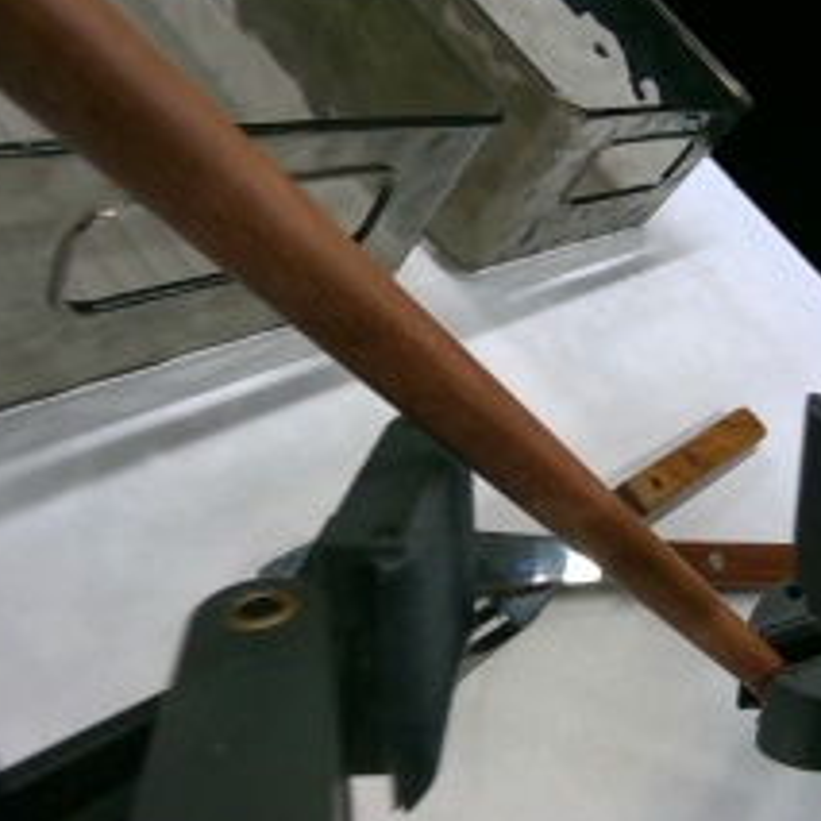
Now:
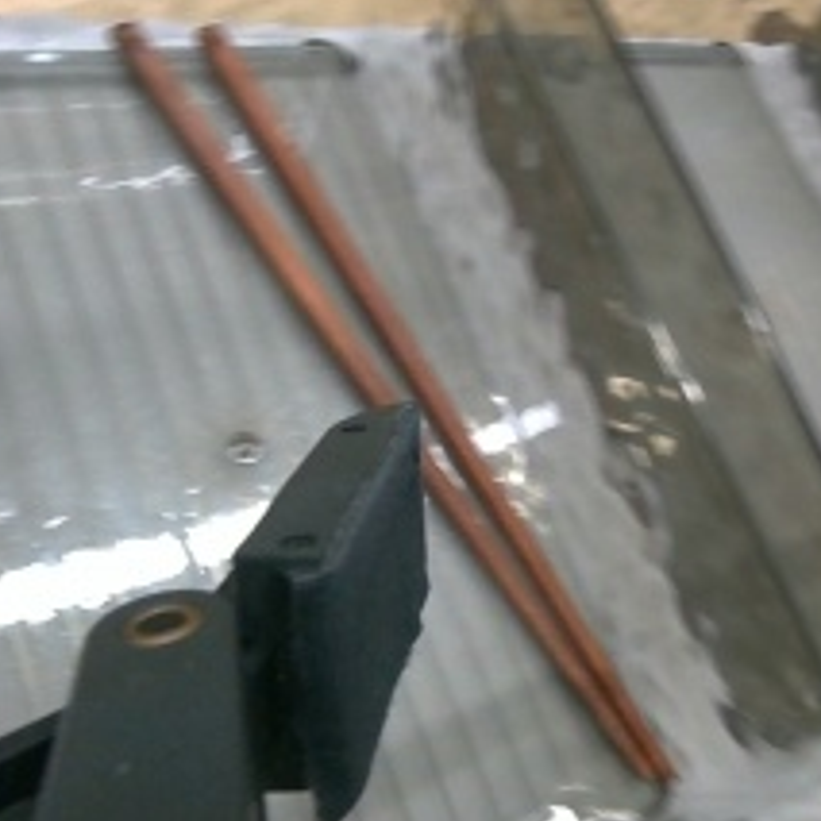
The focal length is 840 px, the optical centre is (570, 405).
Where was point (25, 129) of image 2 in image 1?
out of view
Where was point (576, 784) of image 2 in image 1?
out of view
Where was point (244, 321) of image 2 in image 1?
out of view
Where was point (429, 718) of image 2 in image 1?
out of view
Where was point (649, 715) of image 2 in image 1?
out of view
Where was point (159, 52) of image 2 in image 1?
out of view
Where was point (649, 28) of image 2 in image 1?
out of view
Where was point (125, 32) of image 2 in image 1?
out of view
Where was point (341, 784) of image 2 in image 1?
on the gripper
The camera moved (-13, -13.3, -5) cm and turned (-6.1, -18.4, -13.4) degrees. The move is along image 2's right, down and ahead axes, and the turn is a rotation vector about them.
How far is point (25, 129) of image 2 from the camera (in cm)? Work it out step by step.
In image 1: out of view, so can't triangulate
Depth ≈ 21.8 cm
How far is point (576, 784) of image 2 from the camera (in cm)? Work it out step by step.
In image 1: out of view, so can't triangulate
Depth ≈ 21.5 cm
